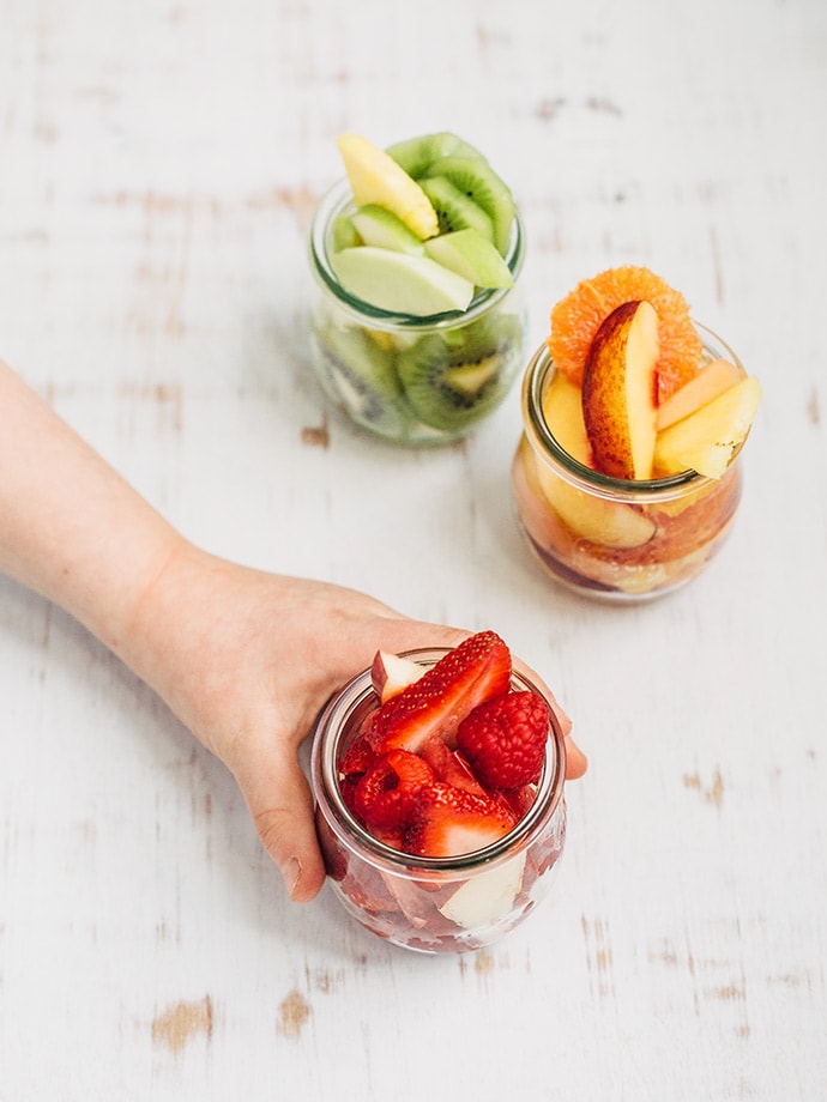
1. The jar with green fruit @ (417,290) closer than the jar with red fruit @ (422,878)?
no
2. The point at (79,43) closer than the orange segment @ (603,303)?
no
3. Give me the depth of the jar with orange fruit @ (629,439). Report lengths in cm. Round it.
62 centimeters from the camera.
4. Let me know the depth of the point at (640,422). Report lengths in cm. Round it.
The camera is 63 centimeters from the point at (640,422).
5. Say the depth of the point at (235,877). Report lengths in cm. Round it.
About 65 centimeters.
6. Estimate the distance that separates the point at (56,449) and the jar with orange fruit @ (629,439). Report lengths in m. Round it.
About 0.20 meters apart.
